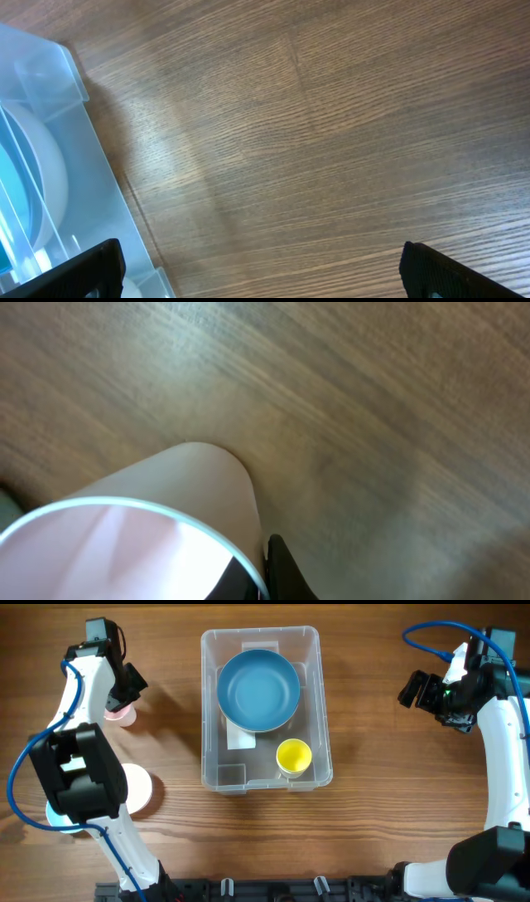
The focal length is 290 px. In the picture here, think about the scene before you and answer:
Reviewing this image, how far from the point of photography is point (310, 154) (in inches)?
10.76

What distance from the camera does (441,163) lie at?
0.25 metres

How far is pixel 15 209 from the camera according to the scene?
20.2 cm

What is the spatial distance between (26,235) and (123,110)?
0.15 meters

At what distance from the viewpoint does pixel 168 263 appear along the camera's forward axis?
12.81 inches

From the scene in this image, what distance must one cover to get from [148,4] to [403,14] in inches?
9.46

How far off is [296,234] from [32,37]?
12.74 inches

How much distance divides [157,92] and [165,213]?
0.428ft

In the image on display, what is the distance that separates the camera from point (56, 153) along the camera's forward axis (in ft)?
0.86

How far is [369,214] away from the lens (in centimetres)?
26.7

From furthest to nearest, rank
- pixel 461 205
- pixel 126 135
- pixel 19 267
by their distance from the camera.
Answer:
pixel 126 135 > pixel 461 205 > pixel 19 267

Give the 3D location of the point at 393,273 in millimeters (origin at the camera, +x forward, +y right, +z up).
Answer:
(269, 121, -117)

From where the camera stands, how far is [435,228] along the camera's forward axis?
0.839 ft

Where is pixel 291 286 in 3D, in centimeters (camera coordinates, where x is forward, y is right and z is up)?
(29.5, 2.7, -14.0)

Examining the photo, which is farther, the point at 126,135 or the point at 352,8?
the point at 126,135

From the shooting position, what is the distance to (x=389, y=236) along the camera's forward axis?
0.873 ft

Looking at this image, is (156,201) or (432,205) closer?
(432,205)

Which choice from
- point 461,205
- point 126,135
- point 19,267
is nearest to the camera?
point 19,267

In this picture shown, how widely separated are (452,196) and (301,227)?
0.449 ft

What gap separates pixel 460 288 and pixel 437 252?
0.044 feet

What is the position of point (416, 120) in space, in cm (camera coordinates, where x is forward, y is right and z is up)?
(24.8, 13.1, 2.5)

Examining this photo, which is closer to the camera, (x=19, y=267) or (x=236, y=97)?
(x=19, y=267)

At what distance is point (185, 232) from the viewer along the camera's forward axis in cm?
31.5
